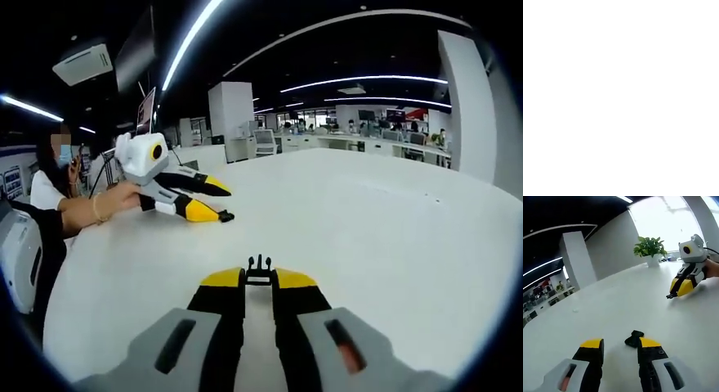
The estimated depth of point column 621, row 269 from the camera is 294.2 centimetres.
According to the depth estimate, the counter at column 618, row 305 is 27.1 centimetres from the camera.
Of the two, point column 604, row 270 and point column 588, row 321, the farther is point column 604, row 270.
